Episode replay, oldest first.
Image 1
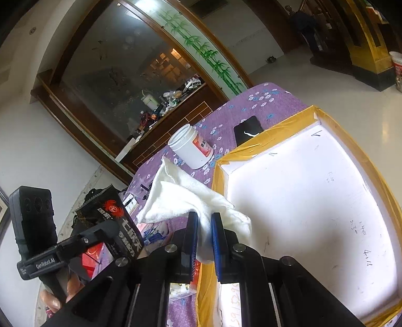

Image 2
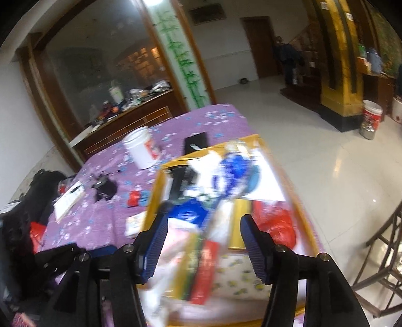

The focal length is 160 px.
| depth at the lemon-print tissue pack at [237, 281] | 5.4 inches |
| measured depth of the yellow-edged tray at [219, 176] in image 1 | 12.2 inches |
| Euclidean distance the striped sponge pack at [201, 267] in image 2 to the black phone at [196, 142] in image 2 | 14.8 inches |
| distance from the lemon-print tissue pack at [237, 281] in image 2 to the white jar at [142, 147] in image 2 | 15.7 inches |
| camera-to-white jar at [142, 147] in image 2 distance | 17.1 inches |
